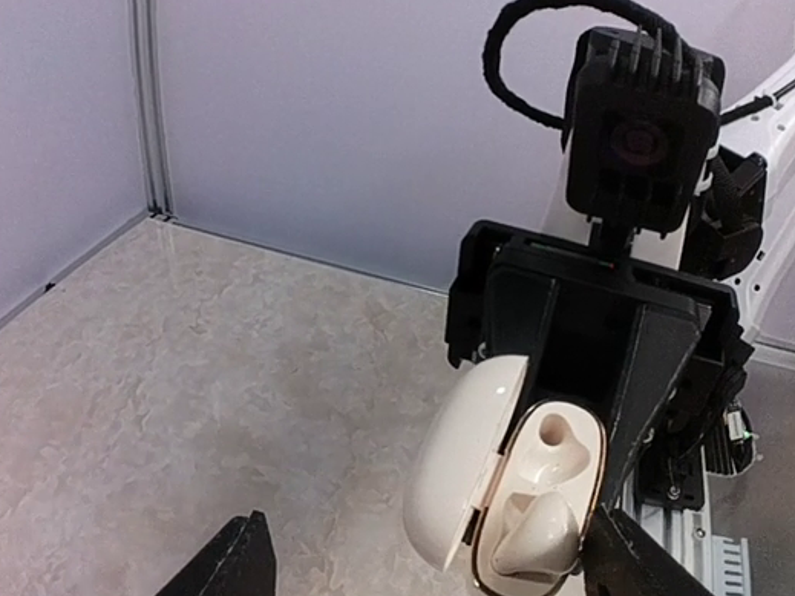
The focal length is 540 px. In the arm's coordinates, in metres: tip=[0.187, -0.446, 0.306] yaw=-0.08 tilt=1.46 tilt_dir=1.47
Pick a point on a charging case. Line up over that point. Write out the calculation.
Charging case: at (529, 495)
Spot straight below the gripper: (426, 541)
Offset right in the image ≈ 0.023 m
Offset up in the image ≈ 0.013 m
Image right, in the arm's axes = (cos(yaw), sin(yaw)) = (cos(-0.08), sin(-0.08)) = (0.997, -0.080)
Image up, in the arm's axes = (-sin(yaw), cos(yaw)) = (0.080, 0.997)
Move = offset right · image right + offset up · image up = 0.023 · (0.997, -0.080) + 0.013 · (0.080, 0.997) = (0.024, 0.011) m
New position = tip + move = (0.187, -0.446) + (0.024, 0.011) = (0.211, -0.435) m
Distance to move = √(0.024² + 0.011²) = 0.026 m
Lined up before the move (within 0.02 m)? 0.026 ≥ 0.02, so no
